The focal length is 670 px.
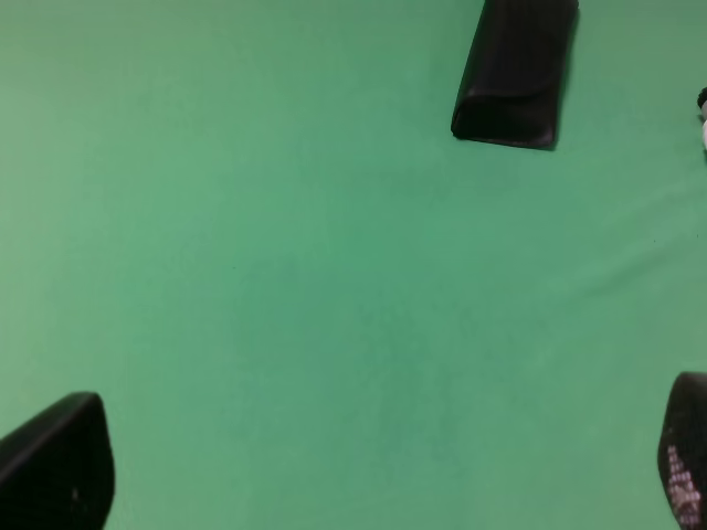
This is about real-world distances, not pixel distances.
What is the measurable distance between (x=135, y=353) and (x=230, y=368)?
49 mm

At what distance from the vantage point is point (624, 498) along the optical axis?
32.9 cm

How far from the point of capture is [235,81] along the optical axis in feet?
1.400

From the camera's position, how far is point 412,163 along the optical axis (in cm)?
40.5

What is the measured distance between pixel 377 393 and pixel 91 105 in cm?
24.6

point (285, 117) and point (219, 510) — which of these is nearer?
point (219, 510)

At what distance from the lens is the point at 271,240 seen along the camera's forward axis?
379 millimetres

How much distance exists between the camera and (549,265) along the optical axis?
380 millimetres

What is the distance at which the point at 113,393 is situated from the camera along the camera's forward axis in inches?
13.33

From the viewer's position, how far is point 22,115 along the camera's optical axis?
40.5 centimetres

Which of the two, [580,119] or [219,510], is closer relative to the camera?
[219,510]

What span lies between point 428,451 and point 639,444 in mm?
107

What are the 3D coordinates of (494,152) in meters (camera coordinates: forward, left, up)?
(0.411, -0.087, 0.066)

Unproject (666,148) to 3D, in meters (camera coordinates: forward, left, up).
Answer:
(0.419, -0.194, 0.070)

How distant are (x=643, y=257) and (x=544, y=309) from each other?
7.0 cm

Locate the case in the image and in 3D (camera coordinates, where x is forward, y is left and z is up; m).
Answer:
(516, 72), at (0.406, -0.099, 0.114)

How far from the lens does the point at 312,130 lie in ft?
1.355
